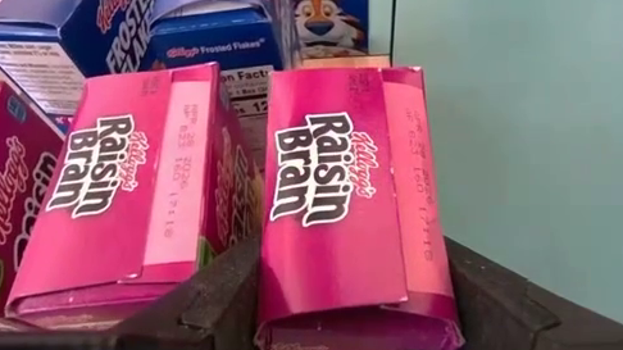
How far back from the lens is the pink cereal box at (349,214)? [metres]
0.081

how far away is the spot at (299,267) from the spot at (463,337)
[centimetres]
3.4

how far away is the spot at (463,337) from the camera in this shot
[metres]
0.079

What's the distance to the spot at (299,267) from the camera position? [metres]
0.077

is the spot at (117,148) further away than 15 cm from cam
no

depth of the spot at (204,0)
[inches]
5.0

